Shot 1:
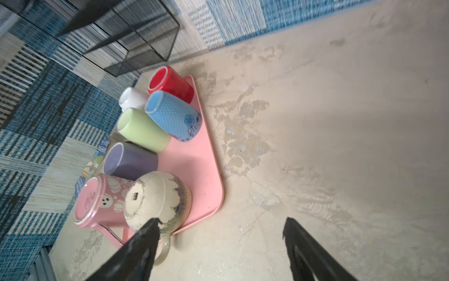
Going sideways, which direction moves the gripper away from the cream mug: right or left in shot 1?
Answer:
Right.
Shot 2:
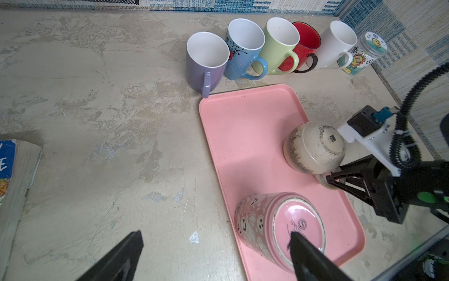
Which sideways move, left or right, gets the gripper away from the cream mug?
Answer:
Left.
